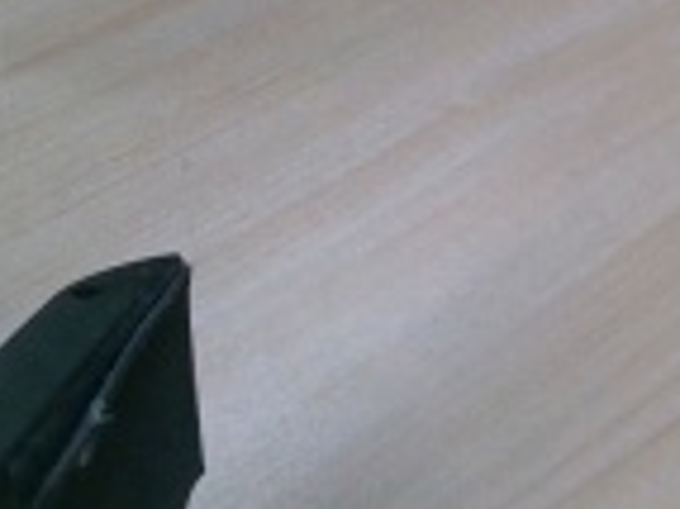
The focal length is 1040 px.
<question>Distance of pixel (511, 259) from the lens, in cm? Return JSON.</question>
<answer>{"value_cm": 16.7}</answer>
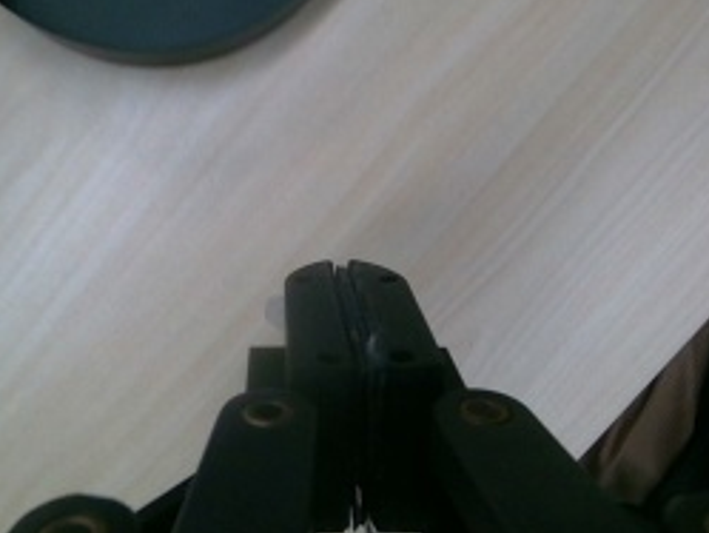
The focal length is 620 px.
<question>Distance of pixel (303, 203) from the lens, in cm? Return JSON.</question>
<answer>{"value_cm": 23.1}</answer>
